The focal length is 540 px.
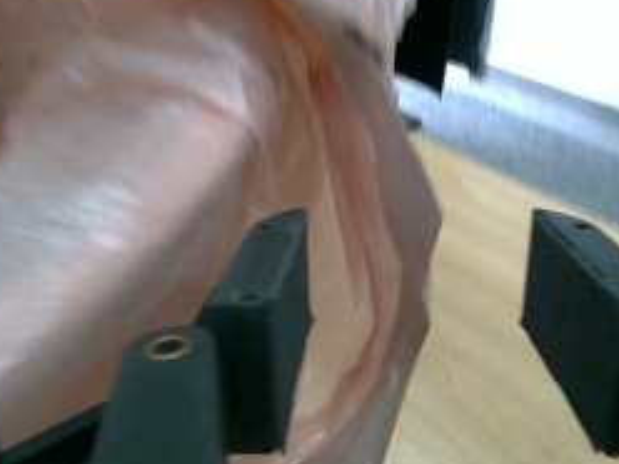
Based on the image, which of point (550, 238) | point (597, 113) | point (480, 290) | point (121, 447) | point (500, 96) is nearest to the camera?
point (121, 447)

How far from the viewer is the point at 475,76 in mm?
1922

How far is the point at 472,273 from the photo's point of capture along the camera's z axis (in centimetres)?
40.8

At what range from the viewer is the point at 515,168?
1.538 metres

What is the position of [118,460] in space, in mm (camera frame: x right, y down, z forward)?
(-17, 21, 52)

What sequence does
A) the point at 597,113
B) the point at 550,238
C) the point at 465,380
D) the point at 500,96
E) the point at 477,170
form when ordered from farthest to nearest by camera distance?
the point at 500,96, the point at 597,113, the point at 477,170, the point at 465,380, the point at 550,238

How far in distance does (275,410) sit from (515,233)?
0.405 m

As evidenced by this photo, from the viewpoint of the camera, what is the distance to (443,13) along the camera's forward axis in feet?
4.763

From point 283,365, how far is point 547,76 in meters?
1.896

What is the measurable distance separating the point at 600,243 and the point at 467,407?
0.272m

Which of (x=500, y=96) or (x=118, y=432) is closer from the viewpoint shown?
(x=118, y=432)

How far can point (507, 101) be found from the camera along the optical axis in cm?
183.5

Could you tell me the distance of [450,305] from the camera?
38.7 centimetres

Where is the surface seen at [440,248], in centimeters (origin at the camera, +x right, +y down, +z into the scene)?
(10.7, 1.3, 43.1)

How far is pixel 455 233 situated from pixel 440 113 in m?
1.461

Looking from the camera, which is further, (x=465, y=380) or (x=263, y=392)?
(x=465, y=380)

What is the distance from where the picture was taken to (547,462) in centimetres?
29.5

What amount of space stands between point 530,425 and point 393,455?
0.084m

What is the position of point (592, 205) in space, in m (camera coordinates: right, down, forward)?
(0.764, -0.070, 1.385)

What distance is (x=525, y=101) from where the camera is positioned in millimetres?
1813

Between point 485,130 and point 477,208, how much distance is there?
1.345m

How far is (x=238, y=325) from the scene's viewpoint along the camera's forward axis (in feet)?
0.231

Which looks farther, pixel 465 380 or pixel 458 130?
pixel 458 130
